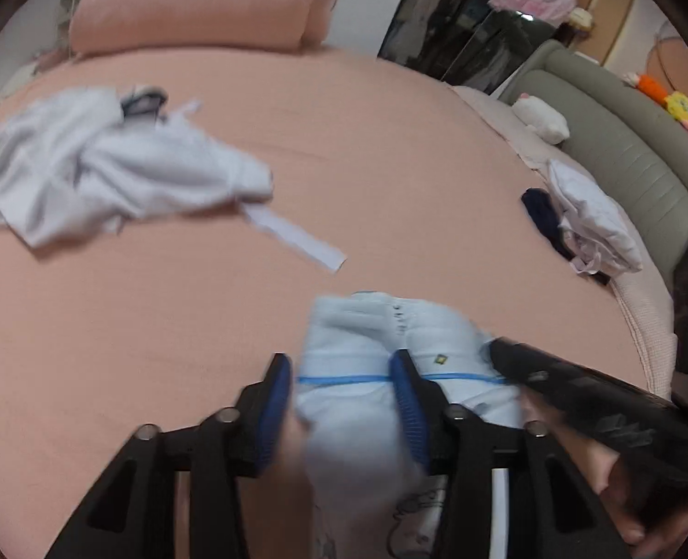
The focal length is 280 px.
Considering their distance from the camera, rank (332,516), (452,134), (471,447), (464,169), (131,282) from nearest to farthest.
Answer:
(471,447) → (332,516) → (131,282) → (464,169) → (452,134)

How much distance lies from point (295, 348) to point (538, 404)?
16.8 cm

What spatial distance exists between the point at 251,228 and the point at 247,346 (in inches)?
3.05

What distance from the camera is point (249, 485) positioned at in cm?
8.8

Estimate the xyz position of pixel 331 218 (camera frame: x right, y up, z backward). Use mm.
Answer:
(-8, 43, -196)

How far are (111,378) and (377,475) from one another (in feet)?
0.400

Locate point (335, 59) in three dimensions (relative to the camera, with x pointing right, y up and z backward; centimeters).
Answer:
(-2.2, 62.1, -62.3)

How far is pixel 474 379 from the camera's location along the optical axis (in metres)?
0.116

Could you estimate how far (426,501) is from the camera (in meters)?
0.081

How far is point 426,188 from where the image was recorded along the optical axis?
27.1 cm

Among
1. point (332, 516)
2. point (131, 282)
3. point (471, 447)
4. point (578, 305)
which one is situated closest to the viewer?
point (471, 447)

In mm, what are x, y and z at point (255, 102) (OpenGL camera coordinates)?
(-108, 219, -289)

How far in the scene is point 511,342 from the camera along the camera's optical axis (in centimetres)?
13.2

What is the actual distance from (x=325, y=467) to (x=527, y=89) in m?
1.540

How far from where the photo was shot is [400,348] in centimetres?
12.4

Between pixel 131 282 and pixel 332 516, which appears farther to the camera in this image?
pixel 131 282

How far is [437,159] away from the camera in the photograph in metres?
0.335

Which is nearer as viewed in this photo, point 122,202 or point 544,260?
point 122,202

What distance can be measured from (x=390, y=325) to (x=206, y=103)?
32.1cm

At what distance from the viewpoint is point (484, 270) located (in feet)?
0.724

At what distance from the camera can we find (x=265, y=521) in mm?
80

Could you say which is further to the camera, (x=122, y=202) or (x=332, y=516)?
(x=122, y=202)

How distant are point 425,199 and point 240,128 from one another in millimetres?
195
